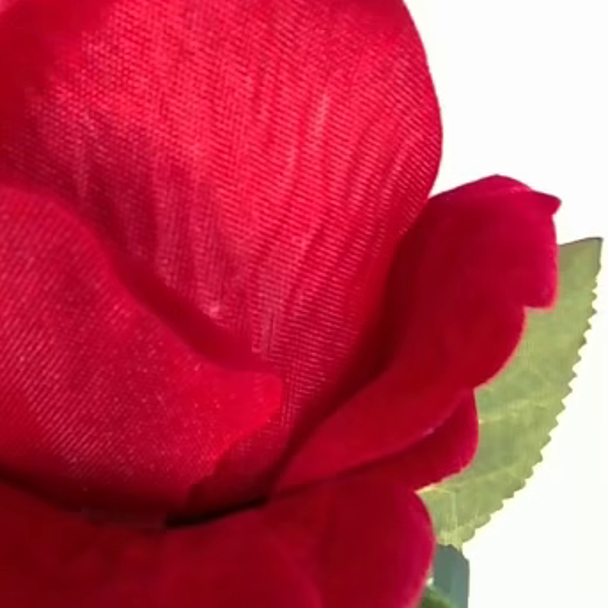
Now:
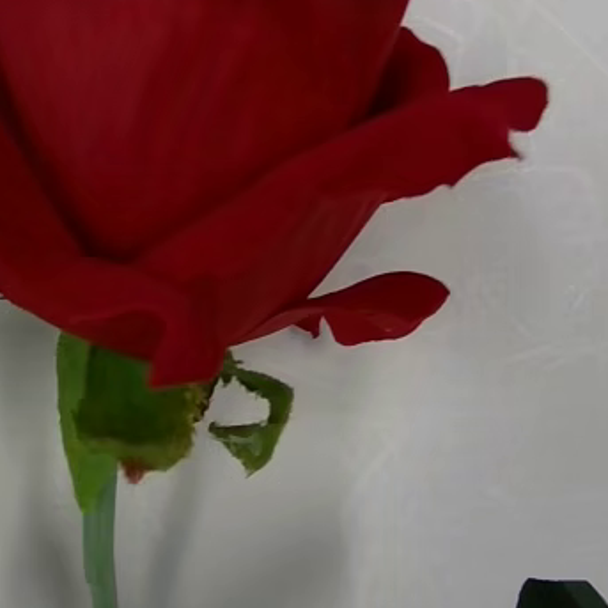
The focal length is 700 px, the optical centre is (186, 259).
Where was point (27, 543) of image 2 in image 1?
out of view
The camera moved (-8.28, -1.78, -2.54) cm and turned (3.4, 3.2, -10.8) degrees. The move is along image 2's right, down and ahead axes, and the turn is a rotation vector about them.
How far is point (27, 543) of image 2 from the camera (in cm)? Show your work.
In image 1: out of view, so can't triangulate
Estimated depth: about 13.8 cm
